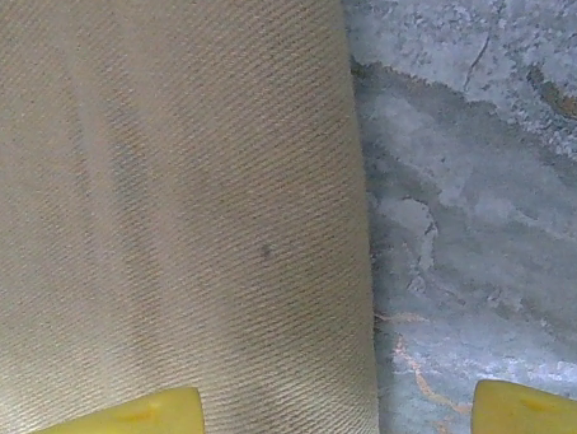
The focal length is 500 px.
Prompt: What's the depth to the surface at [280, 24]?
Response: Roughly 10.1 cm.

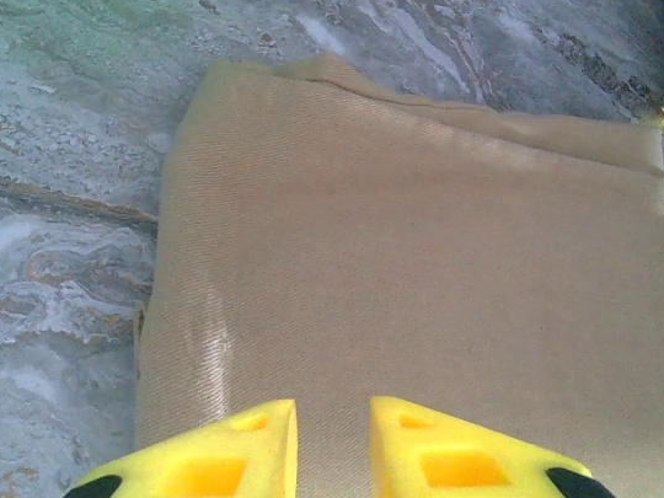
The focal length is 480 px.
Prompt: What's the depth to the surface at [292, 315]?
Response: Roughly 21.7 cm.

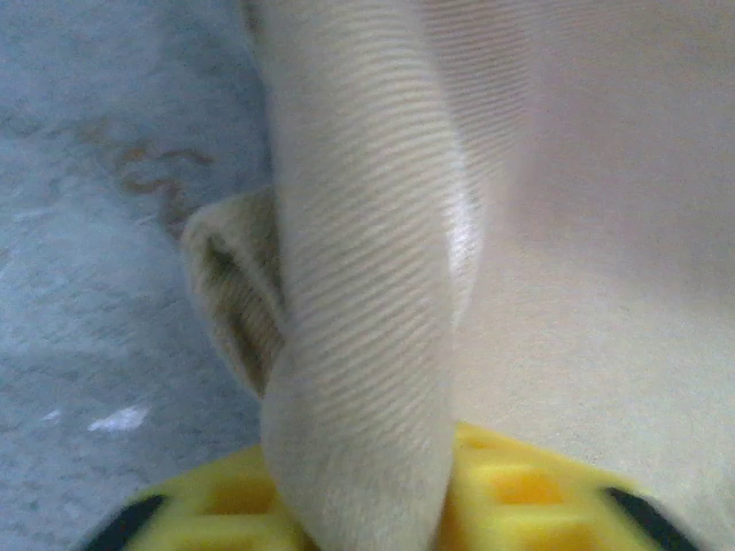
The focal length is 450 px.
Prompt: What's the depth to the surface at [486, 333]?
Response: Roughly 14.9 cm.

